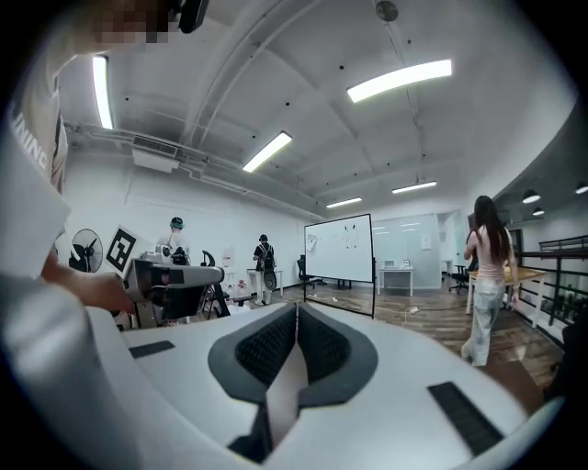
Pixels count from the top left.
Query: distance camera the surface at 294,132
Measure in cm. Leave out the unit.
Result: 249.0
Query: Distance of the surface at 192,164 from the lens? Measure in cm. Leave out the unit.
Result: 227.5
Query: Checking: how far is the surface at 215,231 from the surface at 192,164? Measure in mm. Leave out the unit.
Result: 1581
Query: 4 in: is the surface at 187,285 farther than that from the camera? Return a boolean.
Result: true
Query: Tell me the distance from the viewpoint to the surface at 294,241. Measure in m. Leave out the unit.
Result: 4.895
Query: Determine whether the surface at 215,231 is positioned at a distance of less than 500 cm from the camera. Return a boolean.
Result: true
